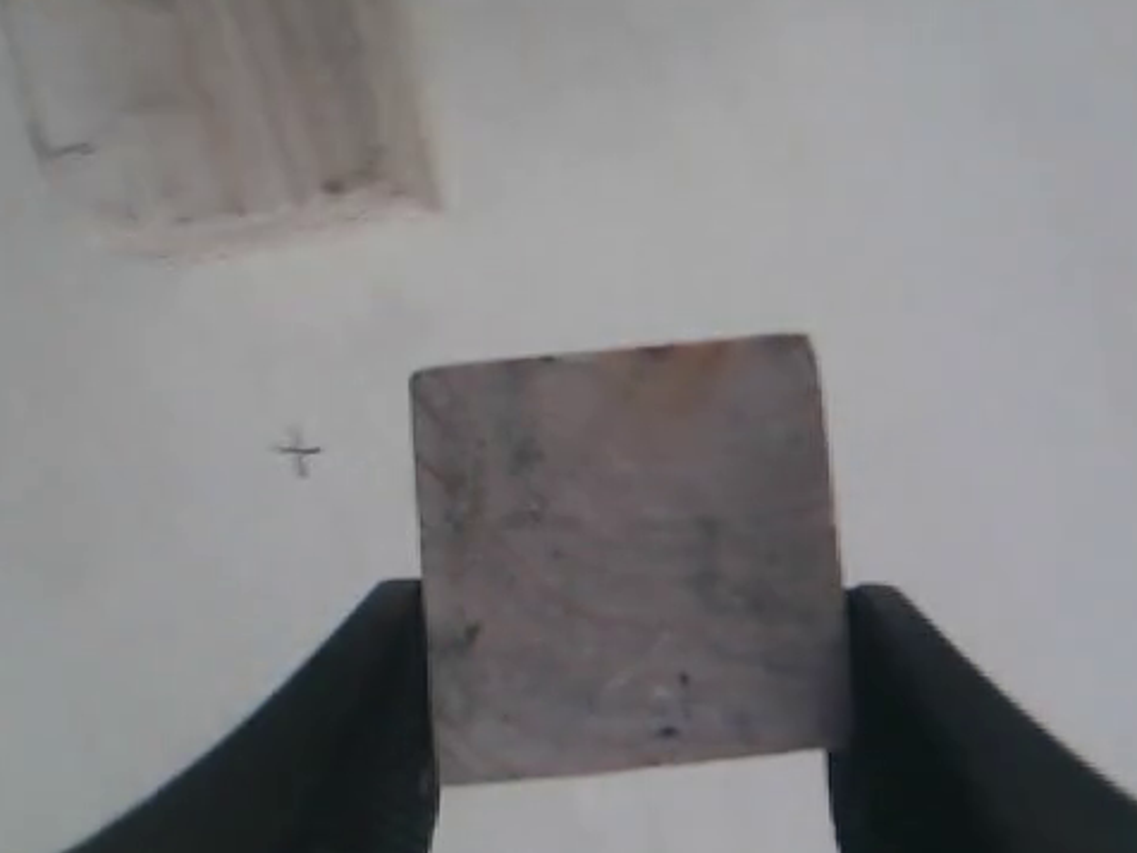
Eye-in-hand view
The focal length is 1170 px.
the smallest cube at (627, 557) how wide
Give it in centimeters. Around 3.5 centimeters.
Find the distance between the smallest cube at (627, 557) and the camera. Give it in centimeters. Around 9.8 centimeters.
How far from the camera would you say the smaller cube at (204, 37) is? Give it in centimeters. Around 16.2 centimeters.
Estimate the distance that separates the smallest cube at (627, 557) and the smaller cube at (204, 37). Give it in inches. Around 4.1 inches.
